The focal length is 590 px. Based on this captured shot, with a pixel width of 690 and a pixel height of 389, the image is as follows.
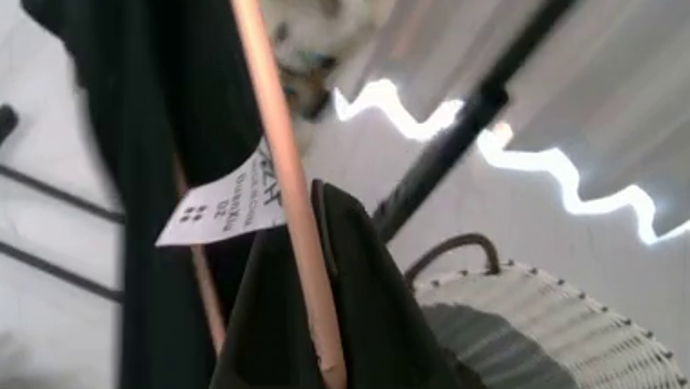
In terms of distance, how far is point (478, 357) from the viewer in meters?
0.959

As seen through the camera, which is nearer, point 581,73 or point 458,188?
point 581,73

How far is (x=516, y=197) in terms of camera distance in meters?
1.370

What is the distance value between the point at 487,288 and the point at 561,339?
0.461 ft

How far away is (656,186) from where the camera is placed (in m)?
1.277

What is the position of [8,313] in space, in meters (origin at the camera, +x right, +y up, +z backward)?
(-0.585, -0.207, -0.938)

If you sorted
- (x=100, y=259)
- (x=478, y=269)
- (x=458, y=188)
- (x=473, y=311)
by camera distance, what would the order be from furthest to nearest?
1. (x=458, y=188)
2. (x=100, y=259)
3. (x=473, y=311)
4. (x=478, y=269)

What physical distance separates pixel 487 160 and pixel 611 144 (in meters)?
0.253

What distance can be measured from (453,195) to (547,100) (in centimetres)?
28.0

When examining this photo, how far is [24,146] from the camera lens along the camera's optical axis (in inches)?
42.72

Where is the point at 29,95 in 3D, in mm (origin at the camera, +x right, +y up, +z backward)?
(-648, 207, -1135)

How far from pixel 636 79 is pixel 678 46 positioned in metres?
0.086

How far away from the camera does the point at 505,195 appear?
1.366 m

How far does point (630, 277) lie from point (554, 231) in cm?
19.3

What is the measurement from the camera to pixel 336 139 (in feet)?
4.308

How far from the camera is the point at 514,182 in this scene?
1382 millimetres

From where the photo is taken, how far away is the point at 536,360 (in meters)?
0.898

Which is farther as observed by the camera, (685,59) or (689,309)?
(689,309)

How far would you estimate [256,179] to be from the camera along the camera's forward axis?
122 millimetres

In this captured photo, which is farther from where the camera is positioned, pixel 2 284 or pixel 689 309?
pixel 689 309

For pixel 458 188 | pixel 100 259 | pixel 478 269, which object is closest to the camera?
pixel 478 269

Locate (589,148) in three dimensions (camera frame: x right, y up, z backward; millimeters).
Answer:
(481, 90, -1242)

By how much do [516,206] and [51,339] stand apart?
100.3 centimetres
